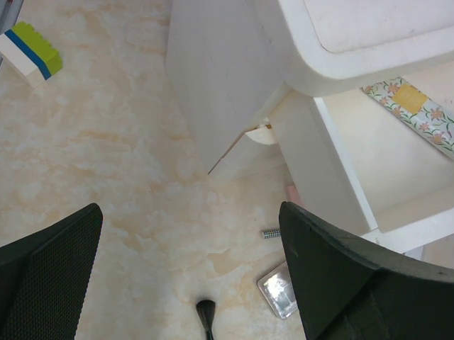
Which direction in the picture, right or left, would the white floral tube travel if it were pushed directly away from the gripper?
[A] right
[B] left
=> A
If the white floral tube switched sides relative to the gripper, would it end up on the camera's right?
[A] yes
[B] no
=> B
